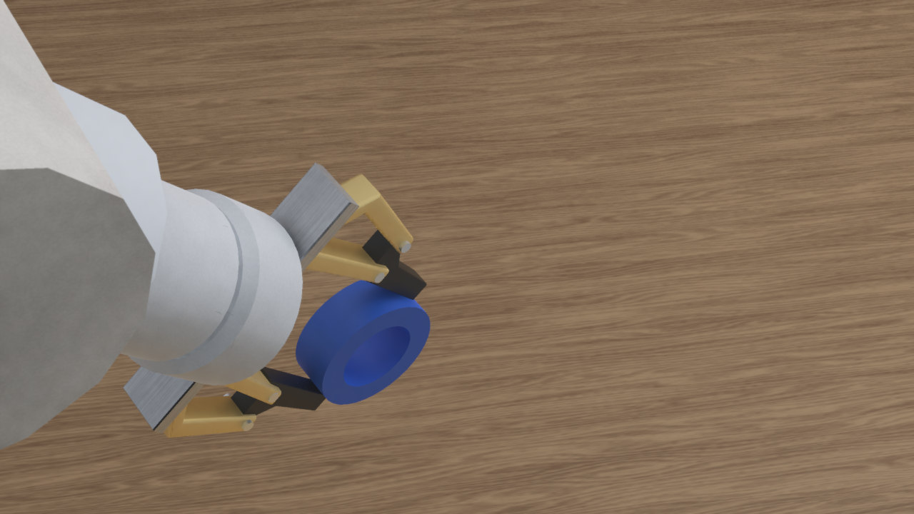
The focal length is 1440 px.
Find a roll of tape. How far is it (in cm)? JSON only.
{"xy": [351, 330], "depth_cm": 54.5}
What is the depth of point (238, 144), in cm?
198.9
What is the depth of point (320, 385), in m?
0.557
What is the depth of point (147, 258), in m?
0.351
